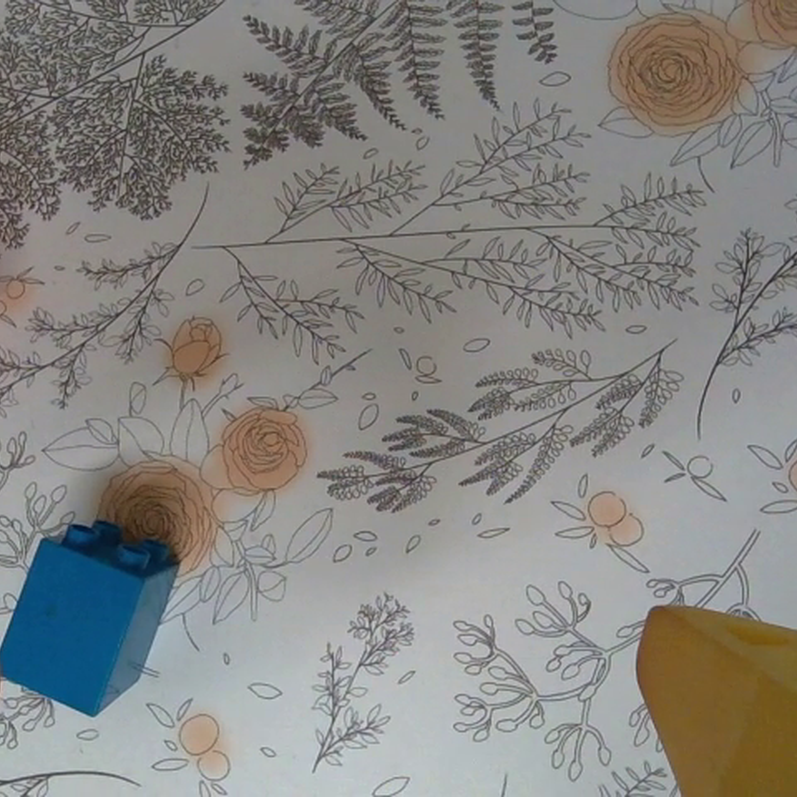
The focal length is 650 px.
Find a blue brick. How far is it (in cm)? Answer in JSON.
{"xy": [92, 620], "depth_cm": 17.2}
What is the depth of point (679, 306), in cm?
19.3
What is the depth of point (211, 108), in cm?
21.9
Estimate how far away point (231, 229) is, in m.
0.213
